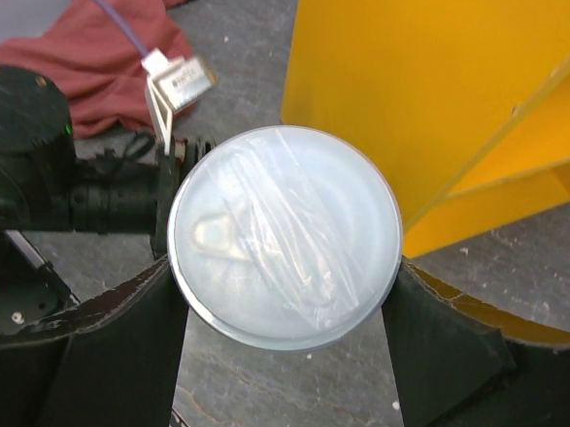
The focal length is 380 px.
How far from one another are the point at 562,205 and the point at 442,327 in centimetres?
54.8

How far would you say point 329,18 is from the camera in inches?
12.55

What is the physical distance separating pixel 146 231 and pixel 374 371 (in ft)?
0.873

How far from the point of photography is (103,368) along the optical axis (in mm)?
74

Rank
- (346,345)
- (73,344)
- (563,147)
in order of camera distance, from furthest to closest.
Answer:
(346,345) → (563,147) → (73,344)

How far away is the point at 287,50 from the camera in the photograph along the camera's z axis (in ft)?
1.896

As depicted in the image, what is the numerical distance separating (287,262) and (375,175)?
0.042m

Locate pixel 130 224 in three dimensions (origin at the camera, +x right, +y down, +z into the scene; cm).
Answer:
(-11.1, 0.8, 27.4)

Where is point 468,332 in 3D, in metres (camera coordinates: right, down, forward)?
(0.037, 0.024, 0.074)

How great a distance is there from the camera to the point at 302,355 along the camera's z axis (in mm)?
385

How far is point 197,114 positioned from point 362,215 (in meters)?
0.429

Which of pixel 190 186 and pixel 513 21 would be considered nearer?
pixel 190 186

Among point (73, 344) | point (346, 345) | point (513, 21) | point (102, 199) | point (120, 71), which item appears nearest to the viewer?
point (73, 344)

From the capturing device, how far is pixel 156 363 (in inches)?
4.11

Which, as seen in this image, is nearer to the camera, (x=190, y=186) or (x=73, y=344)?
(x=73, y=344)

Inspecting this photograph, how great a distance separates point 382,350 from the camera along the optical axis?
396 millimetres

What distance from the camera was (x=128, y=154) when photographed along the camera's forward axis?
293 mm

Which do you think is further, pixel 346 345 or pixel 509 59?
pixel 346 345

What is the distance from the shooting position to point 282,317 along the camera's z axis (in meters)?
0.110

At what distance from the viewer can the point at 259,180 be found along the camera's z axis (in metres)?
0.124

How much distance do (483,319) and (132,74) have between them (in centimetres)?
51.3

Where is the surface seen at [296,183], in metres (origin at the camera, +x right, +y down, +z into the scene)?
(0.004, -0.010, 0.124)

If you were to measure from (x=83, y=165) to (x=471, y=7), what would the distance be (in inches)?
9.86
